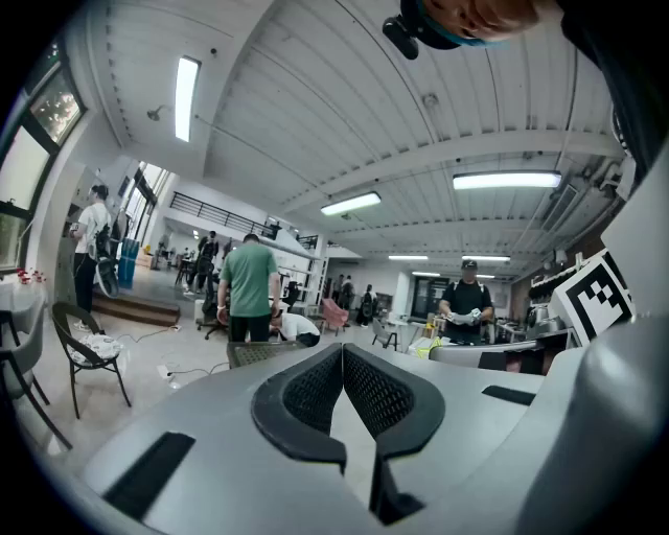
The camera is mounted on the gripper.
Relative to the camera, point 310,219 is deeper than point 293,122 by 9.2 ft.
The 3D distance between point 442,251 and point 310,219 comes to 13.4 ft.
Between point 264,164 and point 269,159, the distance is 0.6 ft.
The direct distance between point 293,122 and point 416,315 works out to 22.2 ft.
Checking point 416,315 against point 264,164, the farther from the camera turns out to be point 416,315.
